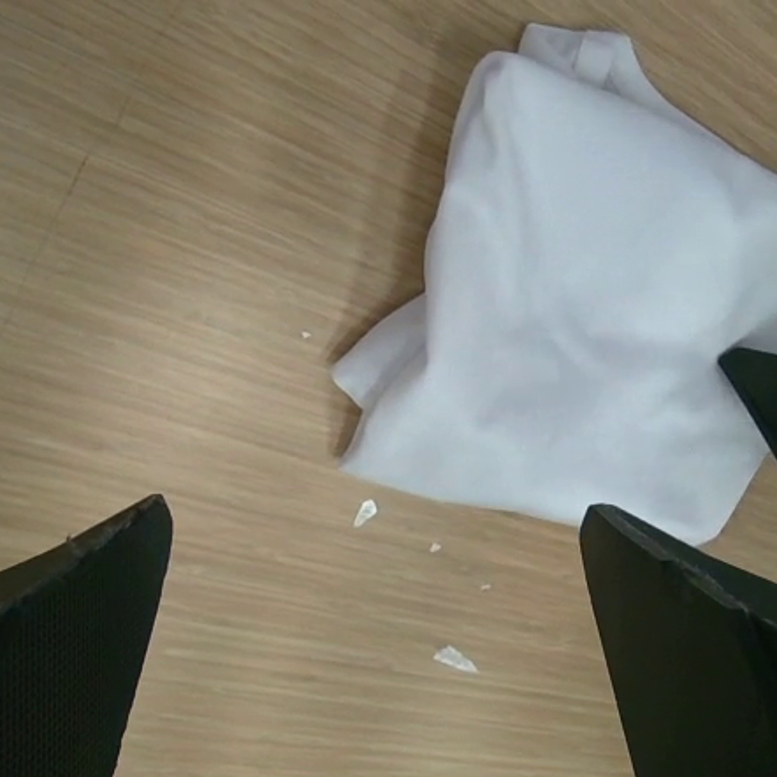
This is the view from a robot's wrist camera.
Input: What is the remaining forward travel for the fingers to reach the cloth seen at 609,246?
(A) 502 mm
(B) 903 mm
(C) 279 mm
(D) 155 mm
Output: (D)
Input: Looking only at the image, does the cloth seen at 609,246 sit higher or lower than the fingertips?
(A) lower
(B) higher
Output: (B)
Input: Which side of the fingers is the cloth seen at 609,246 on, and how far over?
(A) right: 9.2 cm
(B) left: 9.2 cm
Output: (A)
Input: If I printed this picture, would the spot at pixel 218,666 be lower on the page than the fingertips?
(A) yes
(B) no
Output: (A)
